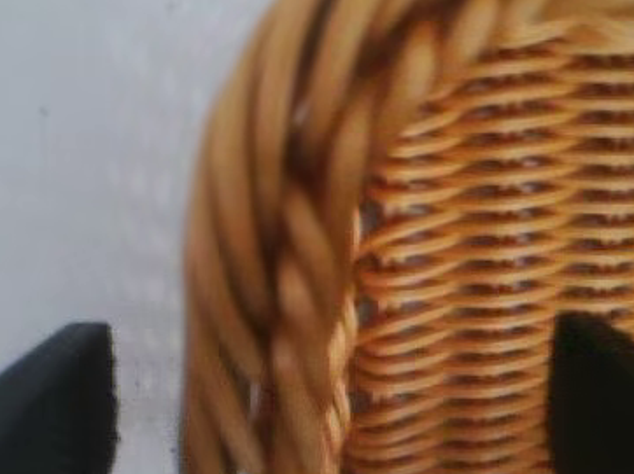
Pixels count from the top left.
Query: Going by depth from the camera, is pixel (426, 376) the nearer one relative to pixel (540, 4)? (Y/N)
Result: N
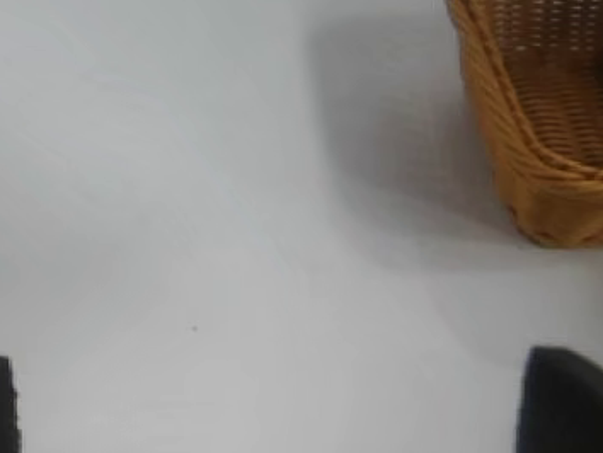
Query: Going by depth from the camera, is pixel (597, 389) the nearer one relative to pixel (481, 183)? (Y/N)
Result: Y
